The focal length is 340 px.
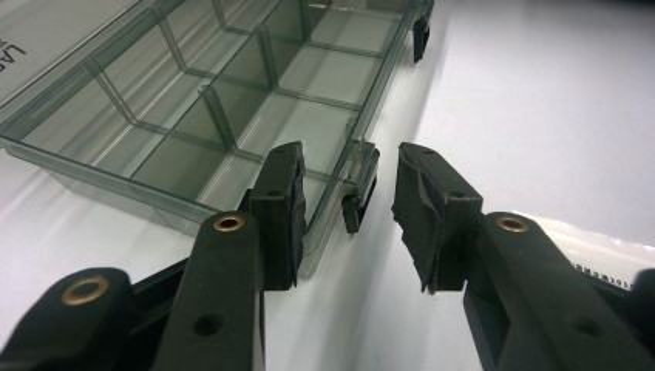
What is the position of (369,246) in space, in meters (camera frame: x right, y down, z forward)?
(0.017, 0.025, 0.138)

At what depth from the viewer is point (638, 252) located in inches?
5.18

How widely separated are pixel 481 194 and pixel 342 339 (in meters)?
0.09

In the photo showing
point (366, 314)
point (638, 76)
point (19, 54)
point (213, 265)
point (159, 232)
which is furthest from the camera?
point (19, 54)

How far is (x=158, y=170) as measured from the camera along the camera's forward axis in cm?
12.9

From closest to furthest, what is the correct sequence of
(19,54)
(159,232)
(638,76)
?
(159,232) → (638,76) → (19,54)

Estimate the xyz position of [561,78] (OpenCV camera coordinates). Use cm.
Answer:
(13.6, -6.3, 19.4)

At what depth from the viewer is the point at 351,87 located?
19.4 centimetres

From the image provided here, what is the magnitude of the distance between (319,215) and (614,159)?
0.15 metres

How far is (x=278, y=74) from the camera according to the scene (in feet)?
0.64

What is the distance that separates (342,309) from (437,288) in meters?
0.05

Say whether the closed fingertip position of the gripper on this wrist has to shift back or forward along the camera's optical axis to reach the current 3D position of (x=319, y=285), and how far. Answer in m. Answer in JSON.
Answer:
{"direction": "forward", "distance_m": 0.022}

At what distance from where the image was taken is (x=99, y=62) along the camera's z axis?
0.16m

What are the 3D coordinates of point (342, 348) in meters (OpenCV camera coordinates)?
(0.005, 0.057, 0.117)

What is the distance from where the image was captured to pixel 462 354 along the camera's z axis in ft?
0.37

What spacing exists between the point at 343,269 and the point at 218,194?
0.223ft

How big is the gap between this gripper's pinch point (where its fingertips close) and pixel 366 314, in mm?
55

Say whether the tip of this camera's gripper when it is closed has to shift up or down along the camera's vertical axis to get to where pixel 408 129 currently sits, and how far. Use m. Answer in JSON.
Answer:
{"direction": "up", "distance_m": 0.025}

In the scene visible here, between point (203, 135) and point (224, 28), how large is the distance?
0.12 m

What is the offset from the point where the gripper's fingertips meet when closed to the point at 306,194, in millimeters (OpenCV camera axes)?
(-14, 8, 46)

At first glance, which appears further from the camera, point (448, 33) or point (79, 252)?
point (448, 33)

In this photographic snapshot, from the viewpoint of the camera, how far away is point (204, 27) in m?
0.21

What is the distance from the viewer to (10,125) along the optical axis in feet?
0.41

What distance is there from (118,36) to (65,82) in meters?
0.04

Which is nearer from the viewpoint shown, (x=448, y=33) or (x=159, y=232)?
(x=159, y=232)

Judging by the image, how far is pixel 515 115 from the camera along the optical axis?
0.18 metres

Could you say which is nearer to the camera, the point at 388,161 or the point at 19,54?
the point at 388,161
